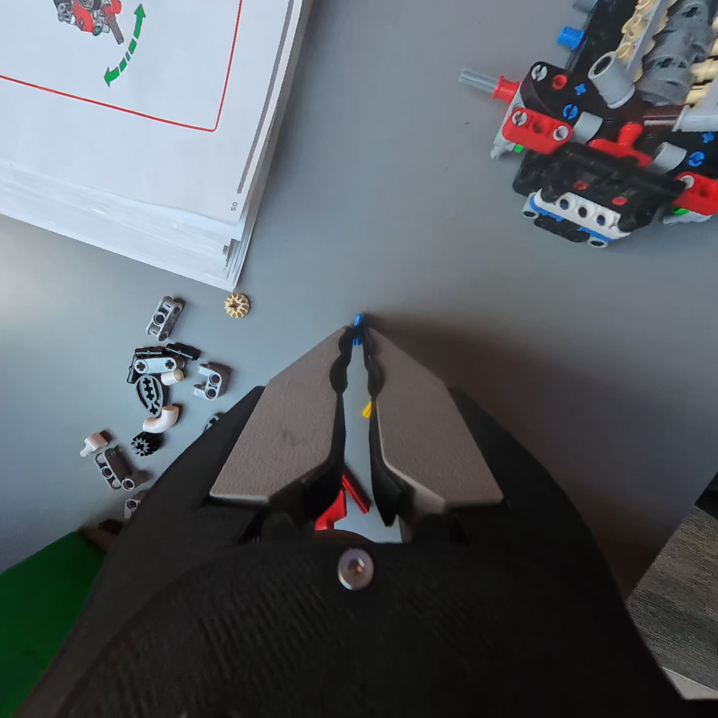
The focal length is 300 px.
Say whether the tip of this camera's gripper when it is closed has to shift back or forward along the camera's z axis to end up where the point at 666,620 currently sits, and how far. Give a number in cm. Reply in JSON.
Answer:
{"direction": "forward", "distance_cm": 78.2}

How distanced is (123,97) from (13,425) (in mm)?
191

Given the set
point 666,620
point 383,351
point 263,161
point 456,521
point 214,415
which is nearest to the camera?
point 456,521

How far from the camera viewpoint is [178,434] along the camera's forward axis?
0.561ft

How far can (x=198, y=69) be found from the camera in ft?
0.434

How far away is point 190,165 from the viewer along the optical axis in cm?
13.8

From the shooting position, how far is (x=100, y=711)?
3.7cm

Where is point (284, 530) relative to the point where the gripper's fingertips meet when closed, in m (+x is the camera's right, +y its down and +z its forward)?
(-0.014, 0.048, -0.094)

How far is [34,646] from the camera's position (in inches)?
5.33

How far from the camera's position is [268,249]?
153 millimetres

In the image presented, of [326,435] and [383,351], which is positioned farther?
[383,351]

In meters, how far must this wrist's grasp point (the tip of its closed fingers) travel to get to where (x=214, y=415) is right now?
0.092

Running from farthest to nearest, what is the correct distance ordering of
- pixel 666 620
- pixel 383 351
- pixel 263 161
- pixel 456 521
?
pixel 666 620, pixel 263 161, pixel 383 351, pixel 456 521

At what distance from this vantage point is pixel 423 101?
13.7cm

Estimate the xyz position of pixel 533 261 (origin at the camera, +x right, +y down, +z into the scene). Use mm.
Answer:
(83, -46, 143)

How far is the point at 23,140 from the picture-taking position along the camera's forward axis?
0.149m

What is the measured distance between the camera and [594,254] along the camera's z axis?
0.140 metres

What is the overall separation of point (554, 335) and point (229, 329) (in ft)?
0.540

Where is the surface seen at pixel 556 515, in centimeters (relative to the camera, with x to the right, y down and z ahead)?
(4.0, 3.2, 6.1)

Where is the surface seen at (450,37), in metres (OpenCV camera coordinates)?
(0.040, -0.142, 0.133)

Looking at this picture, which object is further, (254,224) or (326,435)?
(254,224)

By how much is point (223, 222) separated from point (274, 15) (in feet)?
0.278

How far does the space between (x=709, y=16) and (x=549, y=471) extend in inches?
7.13

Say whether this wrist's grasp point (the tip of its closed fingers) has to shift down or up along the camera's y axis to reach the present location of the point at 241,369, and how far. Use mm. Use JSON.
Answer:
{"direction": "down", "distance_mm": 21}

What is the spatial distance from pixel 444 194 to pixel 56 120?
190 mm

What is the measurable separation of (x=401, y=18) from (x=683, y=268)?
0.169m

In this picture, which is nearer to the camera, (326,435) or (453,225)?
(326,435)
